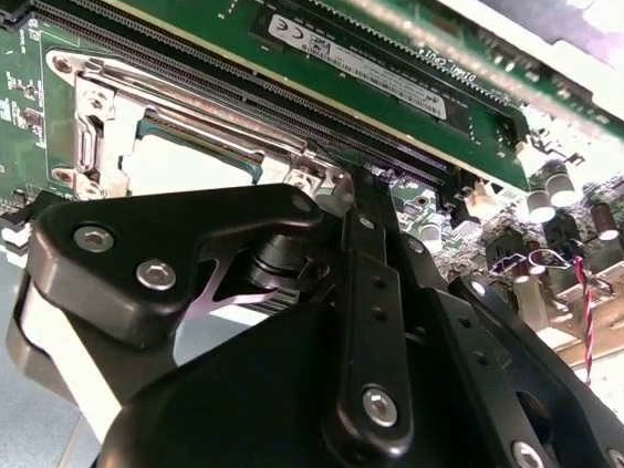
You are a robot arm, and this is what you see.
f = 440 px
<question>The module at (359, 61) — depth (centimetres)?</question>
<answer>10.4 centimetres, roughly.</answer>
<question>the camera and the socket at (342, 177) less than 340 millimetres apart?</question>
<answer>Yes</answer>
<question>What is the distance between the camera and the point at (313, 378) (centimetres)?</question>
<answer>Approximately 7.1 centimetres.</answer>
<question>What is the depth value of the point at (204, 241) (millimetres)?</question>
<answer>About 88 millimetres from the camera.</answer>
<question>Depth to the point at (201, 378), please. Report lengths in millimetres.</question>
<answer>Approximately 64 millimetres.</answer>
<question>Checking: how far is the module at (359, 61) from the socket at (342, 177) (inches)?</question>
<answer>About 1.9 inches.</answer>
